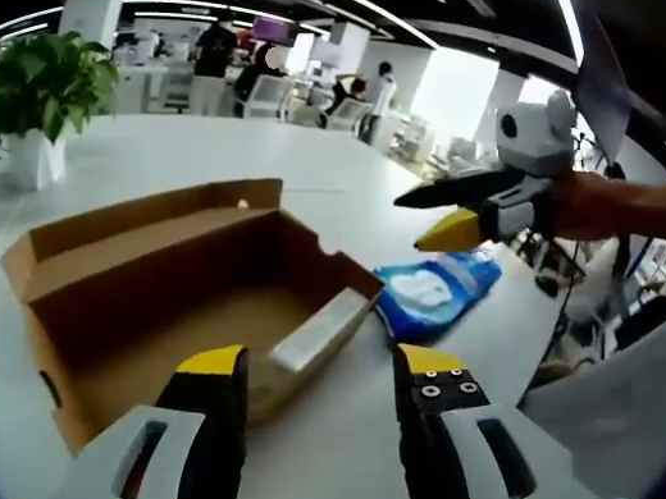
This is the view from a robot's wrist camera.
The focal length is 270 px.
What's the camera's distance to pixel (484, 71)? ~3827 mm
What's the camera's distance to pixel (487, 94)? ~3941 mm
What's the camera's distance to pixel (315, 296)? ~314 mm
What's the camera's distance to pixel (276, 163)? ~656 mm
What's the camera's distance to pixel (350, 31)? ~4916 mm
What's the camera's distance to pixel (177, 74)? ~2116 mm
